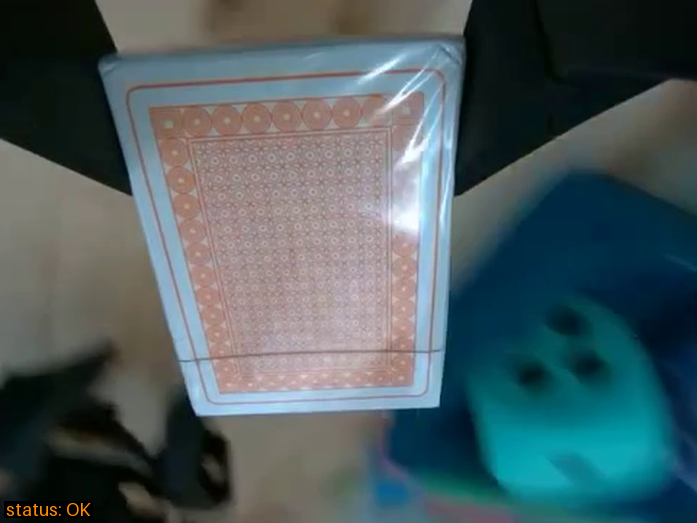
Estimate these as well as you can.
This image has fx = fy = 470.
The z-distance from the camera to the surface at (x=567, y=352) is twenty-three centimetres.
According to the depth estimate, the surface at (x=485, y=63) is eight centimetres from the camera.
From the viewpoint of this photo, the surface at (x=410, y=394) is twelve centimetres away.
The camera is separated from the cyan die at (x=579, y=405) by twenty-one centimetres.
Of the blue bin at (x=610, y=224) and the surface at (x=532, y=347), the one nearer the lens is the blue bin at (x=610, y=224).
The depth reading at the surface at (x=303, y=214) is nine centimetres.
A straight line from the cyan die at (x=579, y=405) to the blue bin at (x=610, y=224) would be nine centimetres long.
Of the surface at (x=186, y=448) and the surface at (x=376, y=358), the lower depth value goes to the surface at (x=376, y=358).
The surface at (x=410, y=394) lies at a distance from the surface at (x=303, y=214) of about six centimetres.
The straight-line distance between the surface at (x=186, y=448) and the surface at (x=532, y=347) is twenty centimetres.
